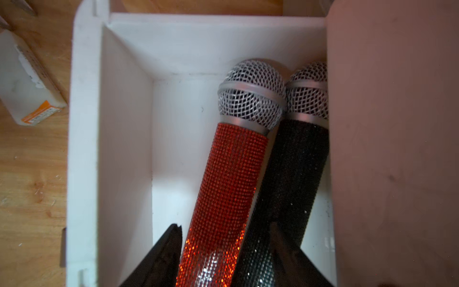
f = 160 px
In gripper coordinates, the offset from the fingertips to the red glittery cylinder is 0.9 centimeters to the left, 1.9 centimeters down and 1.2 centimeters back.
In gripper coordinates, the offset from the fingertips to the white box at (152, 64) is 5.7 centimeters to the left, 8.1 centimeters up and 6.9 centimeters forward.
In gripper coordinates, the offset from the fingertips to the red glitter microphone is 1.5 centimeters to the right, 6.3 centimeters up and 3.5 centimeters forward.
